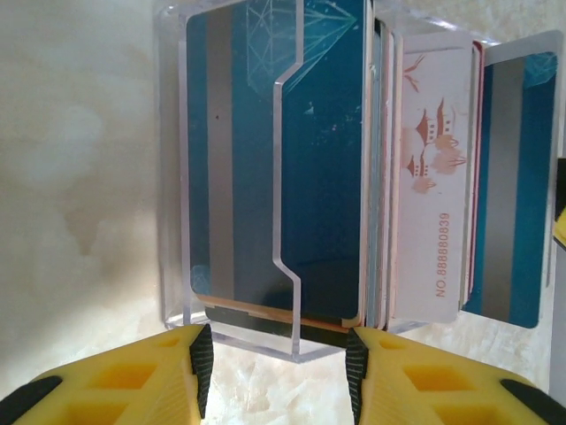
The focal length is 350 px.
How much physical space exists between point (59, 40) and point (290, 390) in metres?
0.158

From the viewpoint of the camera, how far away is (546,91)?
106 mm

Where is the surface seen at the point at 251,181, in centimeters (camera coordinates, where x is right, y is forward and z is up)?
(-0.7, 9.9, 0.9)

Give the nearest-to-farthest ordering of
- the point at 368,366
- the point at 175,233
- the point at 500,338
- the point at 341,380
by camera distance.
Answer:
the point at 368,366 → the point at 175,233 → the point at 341,380 → the point at 500,338

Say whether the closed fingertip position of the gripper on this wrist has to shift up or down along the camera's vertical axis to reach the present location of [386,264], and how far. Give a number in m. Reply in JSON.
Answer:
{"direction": "up", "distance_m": 0.020}

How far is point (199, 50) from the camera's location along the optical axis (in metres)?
0.101

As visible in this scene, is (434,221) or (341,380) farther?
(341,380)

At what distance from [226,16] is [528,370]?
54.0 centimetres

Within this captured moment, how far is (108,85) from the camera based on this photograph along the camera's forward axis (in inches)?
3.99

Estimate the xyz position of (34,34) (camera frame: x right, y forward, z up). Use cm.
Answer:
(-6.3, 8.9, 4.7)

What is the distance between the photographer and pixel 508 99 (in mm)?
110

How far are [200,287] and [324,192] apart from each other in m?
0.053

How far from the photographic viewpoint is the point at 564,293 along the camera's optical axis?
51.5 cm

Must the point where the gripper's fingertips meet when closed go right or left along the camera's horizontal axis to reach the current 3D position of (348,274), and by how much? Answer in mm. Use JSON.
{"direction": "right", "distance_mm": 18}

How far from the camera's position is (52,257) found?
9.5cm

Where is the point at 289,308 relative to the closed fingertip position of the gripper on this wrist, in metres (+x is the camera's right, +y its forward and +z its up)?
(0.003, 0.005, 0.008)

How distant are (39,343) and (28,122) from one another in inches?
2.36

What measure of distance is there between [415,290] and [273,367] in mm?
74

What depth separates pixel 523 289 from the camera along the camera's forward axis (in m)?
0.115

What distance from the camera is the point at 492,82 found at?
4.40 inches

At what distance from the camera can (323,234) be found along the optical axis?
92 mm

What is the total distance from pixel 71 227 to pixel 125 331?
0.037 m

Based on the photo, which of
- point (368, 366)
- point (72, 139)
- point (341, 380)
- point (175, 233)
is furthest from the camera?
point (341, 380)

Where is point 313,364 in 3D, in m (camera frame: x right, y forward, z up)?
(0.018, 0.169, -0.072)

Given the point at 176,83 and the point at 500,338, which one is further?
the point at 500,338

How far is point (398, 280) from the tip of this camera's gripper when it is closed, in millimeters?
43

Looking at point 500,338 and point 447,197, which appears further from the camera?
point 500,338
